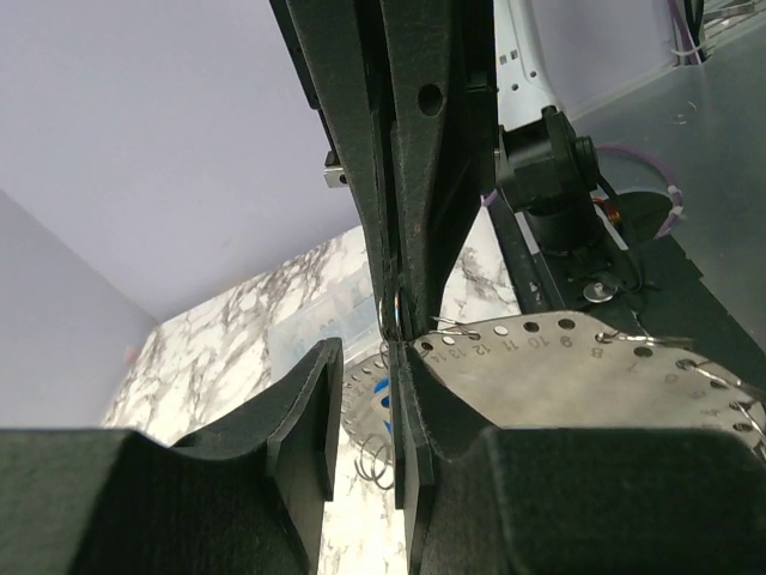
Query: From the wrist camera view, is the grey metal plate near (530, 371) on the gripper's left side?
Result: No.
